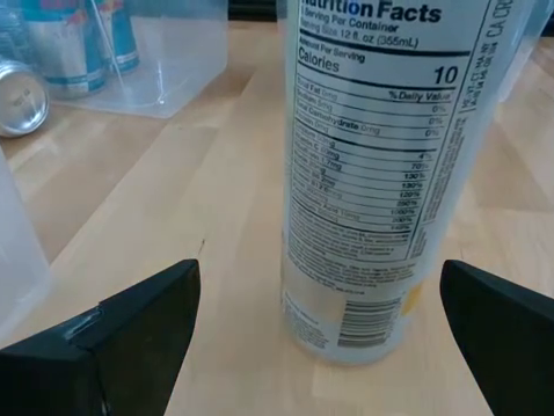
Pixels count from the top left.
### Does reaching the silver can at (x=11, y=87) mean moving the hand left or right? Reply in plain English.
Relative to the gripper, the silver can at (x=11, y=87) is on the left.

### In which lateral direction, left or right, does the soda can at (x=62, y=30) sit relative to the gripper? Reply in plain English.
Compared with the jaws, the soda can at (x=62, y=30) is off to the left.

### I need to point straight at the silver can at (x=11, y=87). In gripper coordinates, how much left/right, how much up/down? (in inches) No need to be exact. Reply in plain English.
Aligning the claw with the silver can at (x=11, y=87) in the gripper's frame takes 8 in to the left and 2 in up.

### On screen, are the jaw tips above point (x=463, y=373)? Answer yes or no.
Yes.

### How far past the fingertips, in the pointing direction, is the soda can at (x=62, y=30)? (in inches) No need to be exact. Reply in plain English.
For the fingertips to be even with the soda can at (x=62, y=30), the arm must advance 9 in.

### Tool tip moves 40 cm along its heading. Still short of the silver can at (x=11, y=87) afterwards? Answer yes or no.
no

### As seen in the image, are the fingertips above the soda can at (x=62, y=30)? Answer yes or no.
No.

